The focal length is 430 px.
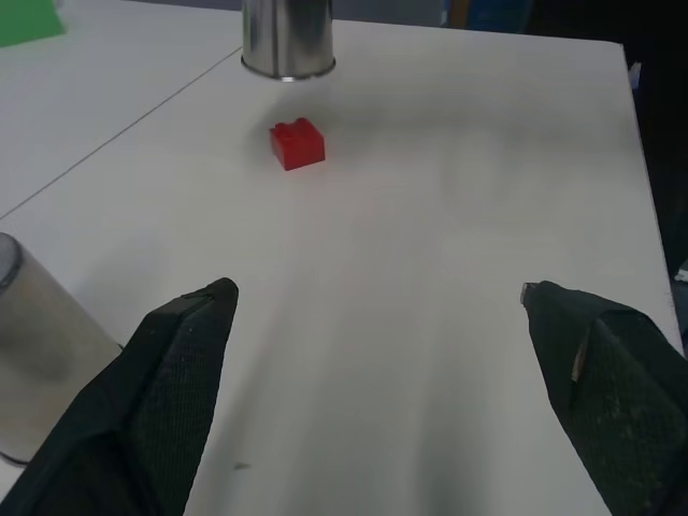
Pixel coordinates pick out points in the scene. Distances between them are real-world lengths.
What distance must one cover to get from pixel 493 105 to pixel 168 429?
36.7 centimetres

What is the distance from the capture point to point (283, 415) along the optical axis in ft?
0.555

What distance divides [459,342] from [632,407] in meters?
0.129

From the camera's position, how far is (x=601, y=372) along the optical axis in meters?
0.071

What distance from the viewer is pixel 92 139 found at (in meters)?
0.328

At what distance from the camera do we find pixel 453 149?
309 millimetres

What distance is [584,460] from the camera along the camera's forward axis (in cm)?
7.6

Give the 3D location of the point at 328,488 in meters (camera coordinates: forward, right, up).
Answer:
(0.150, -0.006, -0.082)

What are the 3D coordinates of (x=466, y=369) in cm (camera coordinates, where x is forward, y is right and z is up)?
(18.2, 5.3, -4.7)

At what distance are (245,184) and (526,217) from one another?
179mm

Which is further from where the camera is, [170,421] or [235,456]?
[235,456]

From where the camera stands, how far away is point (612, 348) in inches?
2.69

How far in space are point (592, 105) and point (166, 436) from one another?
0.416 meters

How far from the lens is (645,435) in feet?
0.202

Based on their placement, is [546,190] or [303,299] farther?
[546,190]

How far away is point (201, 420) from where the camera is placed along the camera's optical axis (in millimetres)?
78

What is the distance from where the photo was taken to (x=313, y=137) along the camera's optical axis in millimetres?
290

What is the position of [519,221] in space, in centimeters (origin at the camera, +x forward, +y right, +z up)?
(25.2, 10.5, 2.2)

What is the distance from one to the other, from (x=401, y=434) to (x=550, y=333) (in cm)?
9.5

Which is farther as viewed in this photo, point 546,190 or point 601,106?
point 601,106

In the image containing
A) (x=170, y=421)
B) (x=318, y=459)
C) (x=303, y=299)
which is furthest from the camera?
(x=303, y=299)

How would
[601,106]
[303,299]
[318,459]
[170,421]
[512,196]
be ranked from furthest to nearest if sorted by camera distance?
[601,106] → [512,196] → [303,299] → [318,459] → [170,421]
